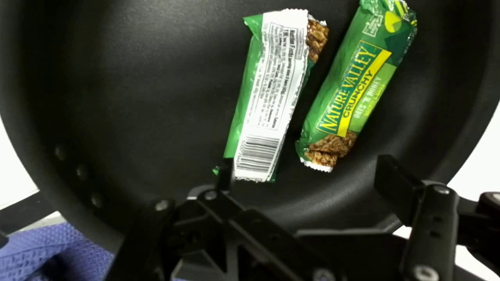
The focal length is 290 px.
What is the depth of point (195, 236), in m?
0.105
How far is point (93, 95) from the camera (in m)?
0.178
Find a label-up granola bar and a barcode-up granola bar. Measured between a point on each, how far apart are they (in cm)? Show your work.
Label-up granola bar: at (355, 85), depth ~ 19.4 cm
Barcode-up granola bar: at (269, 94), depth ~ 18.6 cm
Difference in the image plane ~ 5.9 cm
Depth difference = 19.4 - 18.6 = 0.8 cm
Distance = sqrt(difference in the image plane**2 + depth difference**2) = sqrt(5.9**2 + 0.8**2) = 6.0 cm
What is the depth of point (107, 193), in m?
0.194
